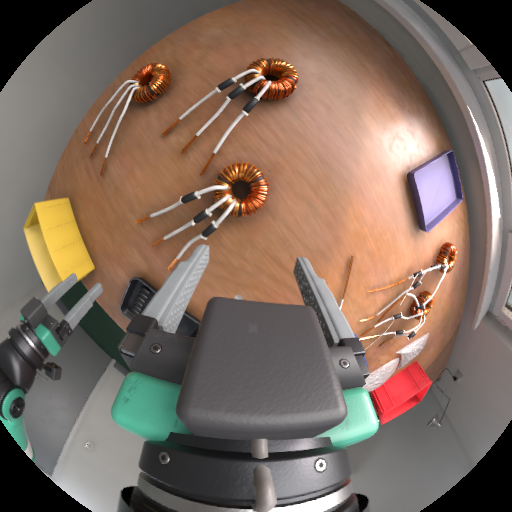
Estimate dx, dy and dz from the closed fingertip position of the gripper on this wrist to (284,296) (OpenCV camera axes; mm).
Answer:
(67, 88, 233)

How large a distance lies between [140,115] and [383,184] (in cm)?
55.1

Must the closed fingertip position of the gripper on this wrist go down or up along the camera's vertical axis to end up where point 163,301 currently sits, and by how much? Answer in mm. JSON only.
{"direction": "down", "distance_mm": 21}

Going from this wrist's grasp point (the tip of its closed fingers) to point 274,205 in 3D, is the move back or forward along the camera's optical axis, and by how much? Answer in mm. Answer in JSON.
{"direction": "forward", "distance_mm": 164}

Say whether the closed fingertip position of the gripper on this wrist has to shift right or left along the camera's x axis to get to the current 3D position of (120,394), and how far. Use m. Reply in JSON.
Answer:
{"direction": "left", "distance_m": 0.035}

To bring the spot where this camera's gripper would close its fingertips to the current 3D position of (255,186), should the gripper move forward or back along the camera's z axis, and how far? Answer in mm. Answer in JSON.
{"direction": "forward", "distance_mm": 116}

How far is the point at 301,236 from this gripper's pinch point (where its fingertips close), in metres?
0.212

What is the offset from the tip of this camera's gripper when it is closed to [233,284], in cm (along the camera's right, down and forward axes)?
(-4.5, 5.9, 22.1)

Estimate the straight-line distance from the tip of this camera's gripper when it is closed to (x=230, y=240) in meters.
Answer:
0.196

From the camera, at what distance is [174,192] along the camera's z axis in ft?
1.052

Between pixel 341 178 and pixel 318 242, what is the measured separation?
140mm

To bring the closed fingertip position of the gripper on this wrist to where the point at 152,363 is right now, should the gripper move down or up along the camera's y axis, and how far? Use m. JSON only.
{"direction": "down", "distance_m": 0.031}

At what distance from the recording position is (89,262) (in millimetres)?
358

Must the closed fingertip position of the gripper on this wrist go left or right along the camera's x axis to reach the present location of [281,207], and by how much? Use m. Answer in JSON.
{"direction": "right", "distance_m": 0.051}

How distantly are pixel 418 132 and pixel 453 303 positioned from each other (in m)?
0.733

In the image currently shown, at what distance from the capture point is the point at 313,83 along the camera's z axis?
0.240 m

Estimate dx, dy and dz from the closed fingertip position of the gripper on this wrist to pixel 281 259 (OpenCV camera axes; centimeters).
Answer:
(5.5, 0.4, 20.2)

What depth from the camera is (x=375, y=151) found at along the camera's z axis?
0.287m

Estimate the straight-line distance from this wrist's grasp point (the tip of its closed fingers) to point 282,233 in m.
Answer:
0.197

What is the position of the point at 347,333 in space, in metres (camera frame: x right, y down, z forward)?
(0.048, 0.040, 0.081)
